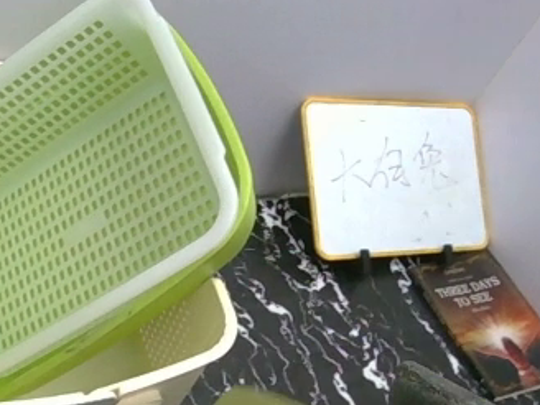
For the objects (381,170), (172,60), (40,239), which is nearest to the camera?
(172,60)

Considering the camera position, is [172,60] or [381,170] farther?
[381,170]

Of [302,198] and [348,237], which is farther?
[302,198]

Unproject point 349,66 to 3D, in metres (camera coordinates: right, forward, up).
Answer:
(0.097, 0.937, 0.169)

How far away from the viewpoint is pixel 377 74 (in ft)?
3.187

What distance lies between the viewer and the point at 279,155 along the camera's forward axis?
1.000 metres

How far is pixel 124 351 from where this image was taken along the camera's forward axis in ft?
2.323

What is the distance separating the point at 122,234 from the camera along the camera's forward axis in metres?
0.640

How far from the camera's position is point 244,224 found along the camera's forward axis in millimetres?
531

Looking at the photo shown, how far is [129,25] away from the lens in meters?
0.609

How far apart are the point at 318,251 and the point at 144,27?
1.404 ft

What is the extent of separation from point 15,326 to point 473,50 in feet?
2.295

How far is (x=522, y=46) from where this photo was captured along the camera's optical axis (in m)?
1.031

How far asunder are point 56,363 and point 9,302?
0.521 ft

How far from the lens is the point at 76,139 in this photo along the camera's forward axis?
2.267 feet

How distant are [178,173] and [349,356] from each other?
37.5cm

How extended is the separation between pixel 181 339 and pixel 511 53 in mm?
663

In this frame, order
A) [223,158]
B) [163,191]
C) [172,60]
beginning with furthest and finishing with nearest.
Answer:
[163,191]
[172,60]
[223,158]

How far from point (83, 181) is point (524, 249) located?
64.3 centimetres

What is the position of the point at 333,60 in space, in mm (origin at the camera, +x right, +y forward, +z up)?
(75, 914, 173)

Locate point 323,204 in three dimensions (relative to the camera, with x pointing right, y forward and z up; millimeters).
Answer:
(66, 940, -5)

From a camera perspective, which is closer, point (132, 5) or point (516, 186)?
point (132, 5)

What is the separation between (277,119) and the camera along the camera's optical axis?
950mm
